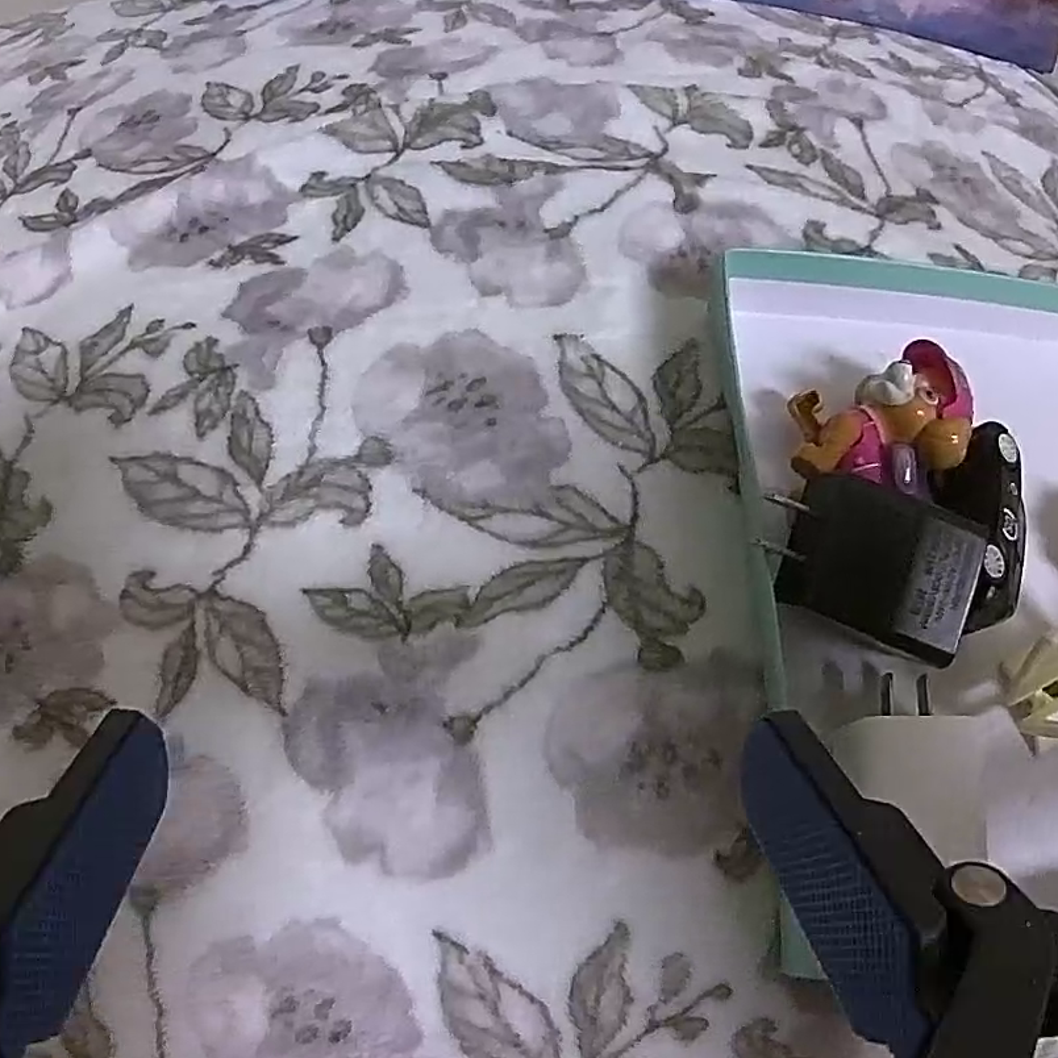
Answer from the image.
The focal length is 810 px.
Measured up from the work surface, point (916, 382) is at 35 mm.
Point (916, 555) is 41 mm above the work surface.
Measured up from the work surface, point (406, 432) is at 0 mm.
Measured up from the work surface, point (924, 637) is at 33 mm.
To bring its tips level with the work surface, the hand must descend 87 mm.
